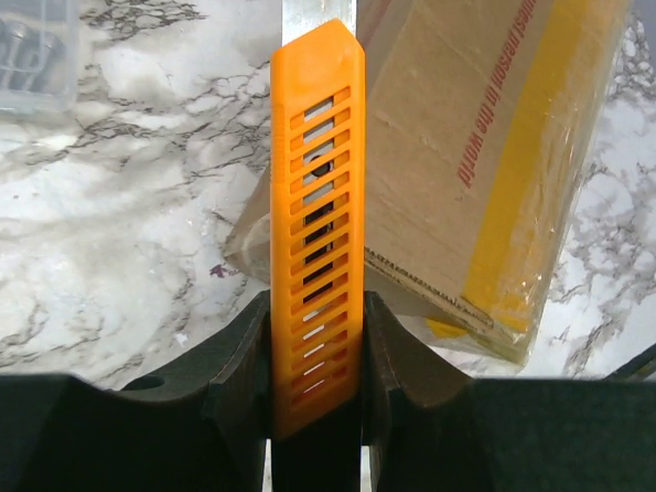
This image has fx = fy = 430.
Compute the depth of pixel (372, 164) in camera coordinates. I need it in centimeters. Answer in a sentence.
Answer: Pixel (372, 164) sits about 16.6 cm away.
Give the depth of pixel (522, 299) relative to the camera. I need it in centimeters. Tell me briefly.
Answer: Somewhere near 19.0 cm.
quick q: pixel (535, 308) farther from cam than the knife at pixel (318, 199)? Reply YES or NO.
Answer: YES.
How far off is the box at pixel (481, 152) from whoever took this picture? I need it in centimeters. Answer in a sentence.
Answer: It's roughly 18.9 cm from the lens.
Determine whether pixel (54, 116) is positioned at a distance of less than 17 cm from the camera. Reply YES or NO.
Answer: NO.
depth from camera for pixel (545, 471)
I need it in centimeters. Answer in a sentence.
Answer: It's 2.9 cm away.
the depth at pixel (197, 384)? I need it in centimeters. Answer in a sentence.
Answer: It's about 7.1 cm away.
